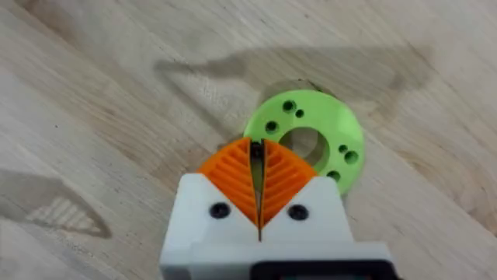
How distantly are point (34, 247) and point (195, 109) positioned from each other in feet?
0.606

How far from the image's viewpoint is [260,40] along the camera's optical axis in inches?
8.30

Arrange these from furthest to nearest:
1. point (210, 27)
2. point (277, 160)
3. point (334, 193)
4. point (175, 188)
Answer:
point (175, 188) → point (210, 27) → point (277, 160) → point (334, 193)

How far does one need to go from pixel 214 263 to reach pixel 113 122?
165 millimetres

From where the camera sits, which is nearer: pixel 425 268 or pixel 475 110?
pixel 475 110

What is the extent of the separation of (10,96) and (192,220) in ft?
0.642

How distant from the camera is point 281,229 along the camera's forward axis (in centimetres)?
12.7

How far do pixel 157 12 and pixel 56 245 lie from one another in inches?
8.31

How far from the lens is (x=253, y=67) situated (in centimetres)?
21.4

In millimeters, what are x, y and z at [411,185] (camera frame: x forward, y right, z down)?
(226, 128, 40)

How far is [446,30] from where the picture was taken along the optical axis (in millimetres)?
207

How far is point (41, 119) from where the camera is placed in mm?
224

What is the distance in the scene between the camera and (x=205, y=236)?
12.5 centimetres

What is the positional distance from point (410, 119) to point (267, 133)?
11.3 cm

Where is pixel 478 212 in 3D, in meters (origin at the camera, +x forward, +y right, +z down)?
(0.229, 0.182, 0.061)

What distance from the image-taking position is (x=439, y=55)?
0.210 metres

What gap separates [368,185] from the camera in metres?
0.227

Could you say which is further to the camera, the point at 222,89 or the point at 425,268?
the point at 425,268

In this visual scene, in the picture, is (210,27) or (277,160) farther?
(210,27)

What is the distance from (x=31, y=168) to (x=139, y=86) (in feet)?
0.373

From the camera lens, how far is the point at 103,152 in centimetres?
22.7

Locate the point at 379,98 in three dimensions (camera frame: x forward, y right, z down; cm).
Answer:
(21.6, 9.7, -2.8)

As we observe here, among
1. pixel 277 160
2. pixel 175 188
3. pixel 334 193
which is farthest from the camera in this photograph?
pixel 175 188
